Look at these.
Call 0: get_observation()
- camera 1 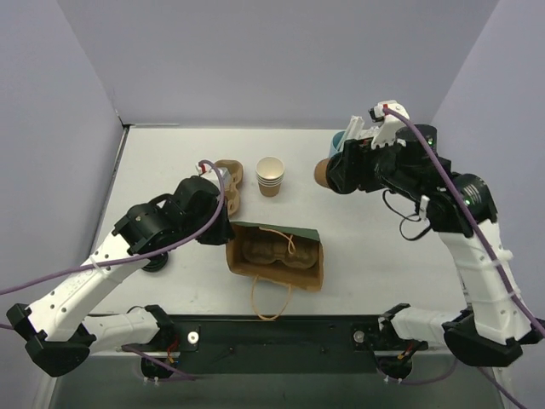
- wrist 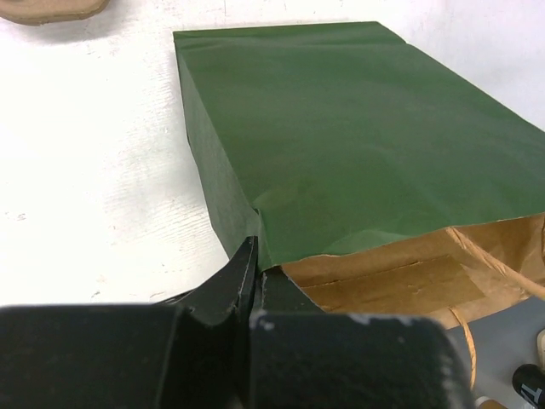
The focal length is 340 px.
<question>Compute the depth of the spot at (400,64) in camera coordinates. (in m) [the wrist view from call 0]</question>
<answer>0.282 m or so.</answer>
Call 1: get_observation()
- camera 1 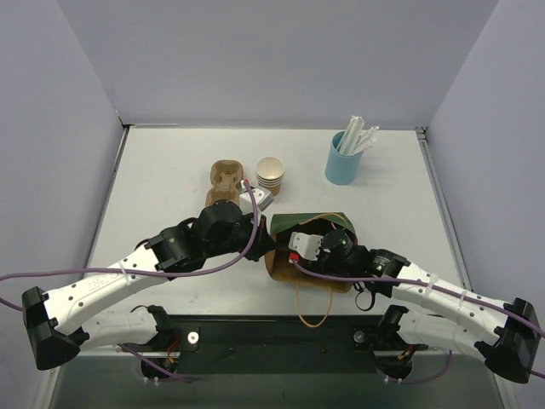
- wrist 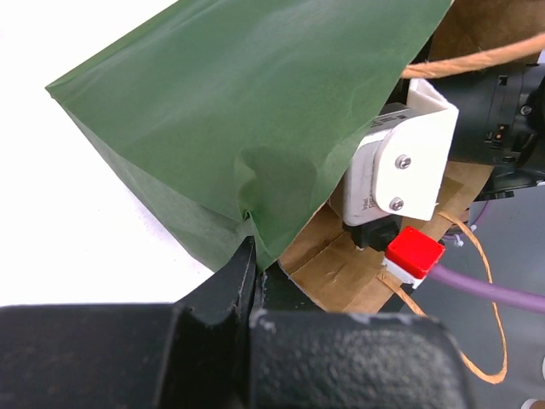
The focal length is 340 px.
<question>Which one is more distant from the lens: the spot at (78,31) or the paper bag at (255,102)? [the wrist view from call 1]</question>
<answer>The spot at (78,31) is more distant.</answer>
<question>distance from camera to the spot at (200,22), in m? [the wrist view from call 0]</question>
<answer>0.340 m from the camera.</answer>
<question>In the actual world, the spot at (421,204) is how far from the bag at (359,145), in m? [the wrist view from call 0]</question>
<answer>Roughly 0.051 m.</answer>
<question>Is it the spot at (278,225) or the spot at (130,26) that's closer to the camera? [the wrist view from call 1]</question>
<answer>That's the spot at (278,225).</answer>
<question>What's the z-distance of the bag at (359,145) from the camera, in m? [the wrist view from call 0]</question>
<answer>I'd say 0.184 m.</answer>
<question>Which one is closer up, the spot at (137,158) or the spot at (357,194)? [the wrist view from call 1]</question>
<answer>That's the spot at (357,194).</answer>
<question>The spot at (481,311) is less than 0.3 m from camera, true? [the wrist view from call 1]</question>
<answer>no</answer>
